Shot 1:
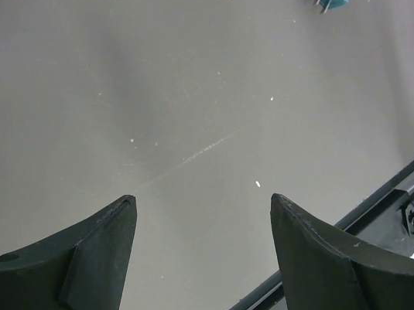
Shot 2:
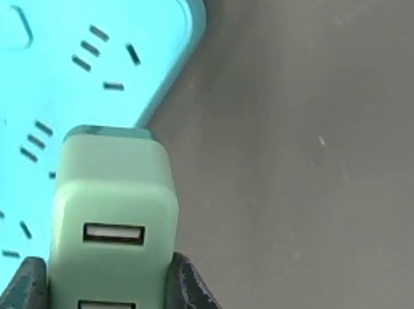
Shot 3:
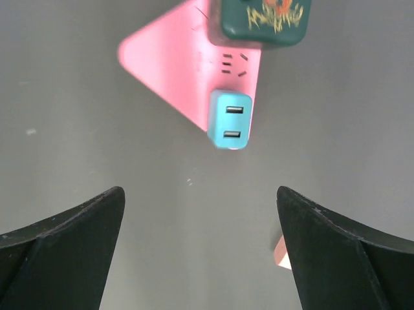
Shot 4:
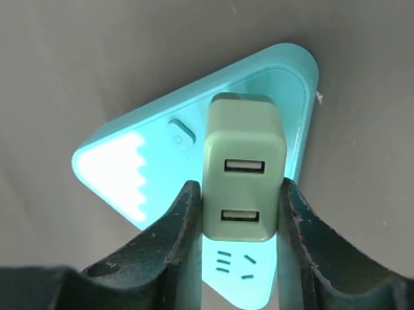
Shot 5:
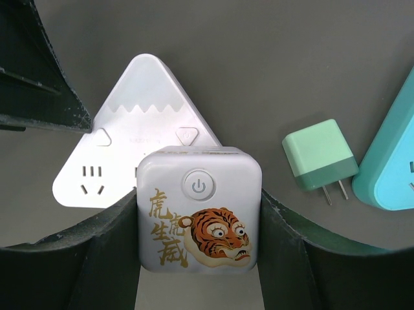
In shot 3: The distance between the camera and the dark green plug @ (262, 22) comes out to 0.155m.
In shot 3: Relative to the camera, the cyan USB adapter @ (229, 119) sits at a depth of 0.184m.
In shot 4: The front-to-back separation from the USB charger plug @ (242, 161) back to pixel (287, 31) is 0.058m.
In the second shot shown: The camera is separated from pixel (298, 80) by 0.239m.
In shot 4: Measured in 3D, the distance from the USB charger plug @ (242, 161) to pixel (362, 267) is 0.062m.
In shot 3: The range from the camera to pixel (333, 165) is 0.273m.
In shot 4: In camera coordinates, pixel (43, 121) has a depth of 0.308m.
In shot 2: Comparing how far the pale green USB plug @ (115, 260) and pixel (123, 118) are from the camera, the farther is pixel (123, 118).
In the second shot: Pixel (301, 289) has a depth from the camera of 0.250m.
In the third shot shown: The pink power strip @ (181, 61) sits 0.215m from the camera.
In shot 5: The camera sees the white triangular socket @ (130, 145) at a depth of 0.181m.
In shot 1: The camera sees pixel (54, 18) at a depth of 0.215m.
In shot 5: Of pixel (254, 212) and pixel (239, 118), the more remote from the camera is pixel (239, 118).
